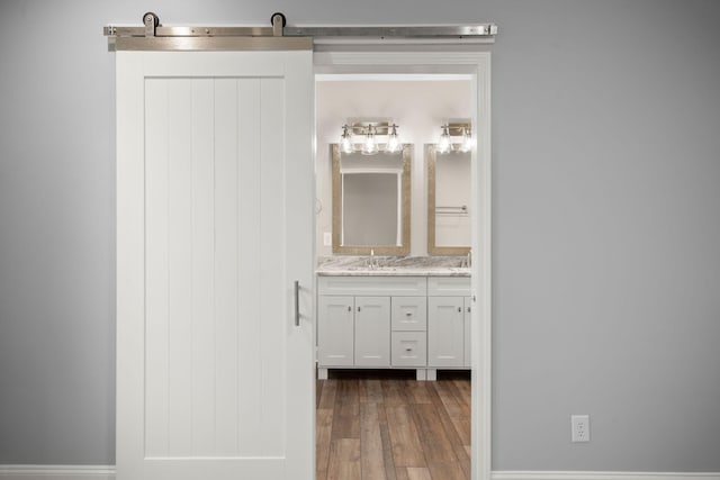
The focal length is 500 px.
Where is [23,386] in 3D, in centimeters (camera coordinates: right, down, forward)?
(-152, 66, 228)

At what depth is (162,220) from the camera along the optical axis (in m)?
2.20

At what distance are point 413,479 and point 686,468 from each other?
1.23m

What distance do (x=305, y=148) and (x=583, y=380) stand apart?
5.29 feet

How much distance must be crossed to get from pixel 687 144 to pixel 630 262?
1.92 feet

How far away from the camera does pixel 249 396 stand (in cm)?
220

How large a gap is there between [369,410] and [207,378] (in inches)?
61.6

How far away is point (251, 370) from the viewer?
2199mm

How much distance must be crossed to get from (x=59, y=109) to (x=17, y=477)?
1.66m

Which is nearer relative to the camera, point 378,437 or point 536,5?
point 536,5

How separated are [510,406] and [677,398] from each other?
2.46 feet

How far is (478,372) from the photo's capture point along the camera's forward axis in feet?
7.47

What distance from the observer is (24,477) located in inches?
89.4

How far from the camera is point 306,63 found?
2.18 metres

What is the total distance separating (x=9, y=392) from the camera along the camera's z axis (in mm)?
2273

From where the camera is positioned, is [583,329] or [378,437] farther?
[378,437]

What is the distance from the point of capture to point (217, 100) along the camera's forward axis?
7.16 feet

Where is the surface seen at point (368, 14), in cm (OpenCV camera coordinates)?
(4, -101, 225)

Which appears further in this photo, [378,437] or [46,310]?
[378,437]

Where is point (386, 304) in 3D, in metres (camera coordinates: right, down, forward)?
(0.22, 0.52, 4.11)

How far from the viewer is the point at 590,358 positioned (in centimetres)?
227
